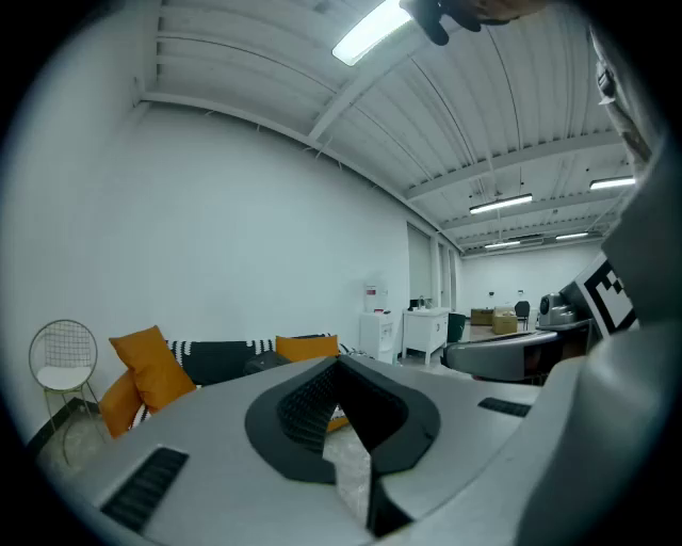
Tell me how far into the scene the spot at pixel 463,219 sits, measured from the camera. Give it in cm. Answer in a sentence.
The estimated depth of the spot at pixel 463,219 from the camera is 320.8 cm.
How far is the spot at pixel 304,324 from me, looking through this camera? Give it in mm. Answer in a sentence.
The spot at pixel 304,324 lies at roughly 1453 mm from the camera.
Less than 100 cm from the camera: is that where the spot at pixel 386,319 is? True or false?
false
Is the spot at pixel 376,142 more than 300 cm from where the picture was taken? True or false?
false
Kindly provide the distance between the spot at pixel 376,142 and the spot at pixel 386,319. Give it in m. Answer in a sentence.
Going straight from the spot at pixel 376,142 to the spot at pixel 386,319 covers 2.112 m.
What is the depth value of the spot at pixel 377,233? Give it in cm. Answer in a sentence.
The distance between the lens and the spot at pixel 377,233 is 224.0 cm.
